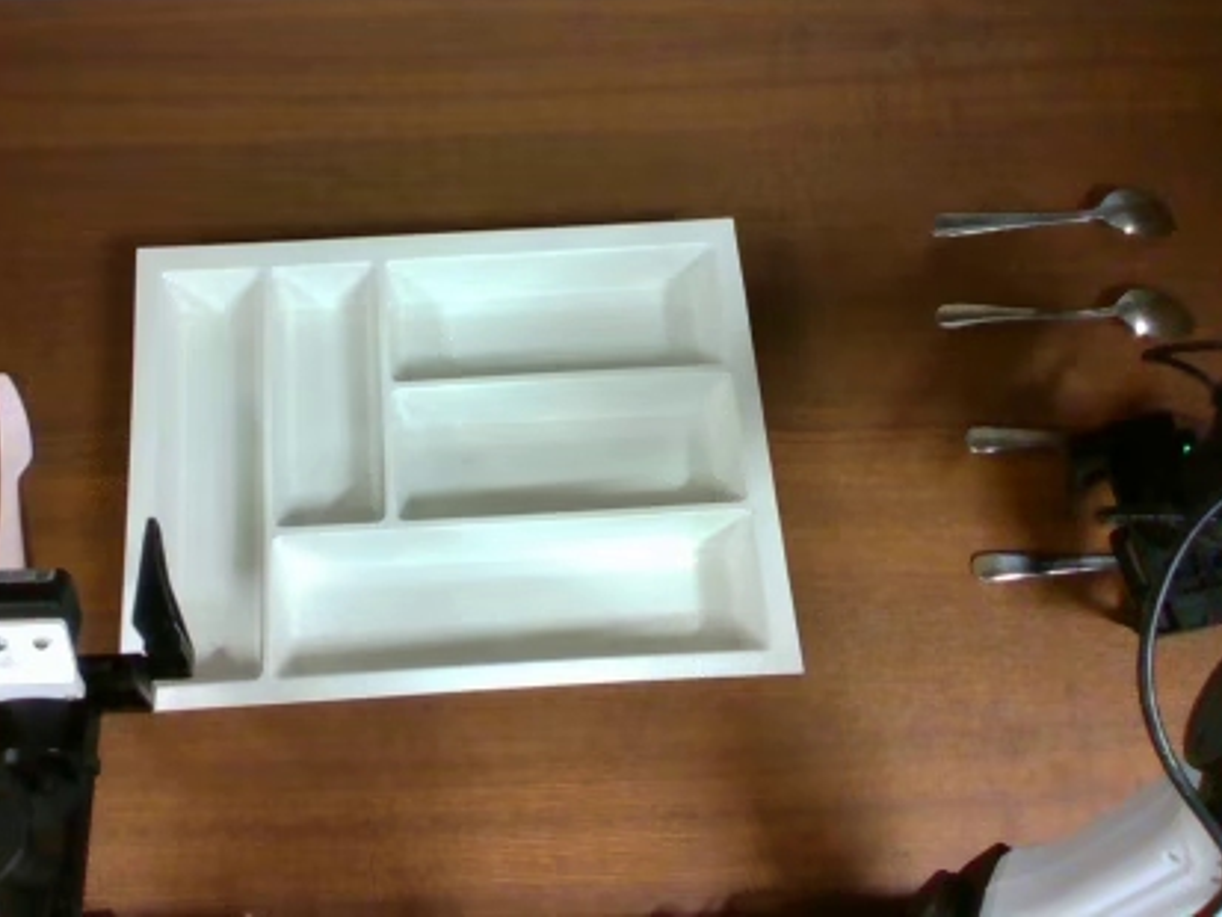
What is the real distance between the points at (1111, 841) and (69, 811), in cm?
49.0
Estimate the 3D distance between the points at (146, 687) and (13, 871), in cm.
14.6
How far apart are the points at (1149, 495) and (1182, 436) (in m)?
0.066
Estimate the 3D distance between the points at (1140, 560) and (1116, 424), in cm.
9.7
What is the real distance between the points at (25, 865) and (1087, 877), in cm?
47.6
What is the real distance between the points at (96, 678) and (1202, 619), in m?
0.662
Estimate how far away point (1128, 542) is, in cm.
83.7
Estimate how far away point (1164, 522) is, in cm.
80.9
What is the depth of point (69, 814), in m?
0.672
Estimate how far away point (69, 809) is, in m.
0.673
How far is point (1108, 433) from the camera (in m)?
0.879
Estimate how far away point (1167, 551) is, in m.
0.829
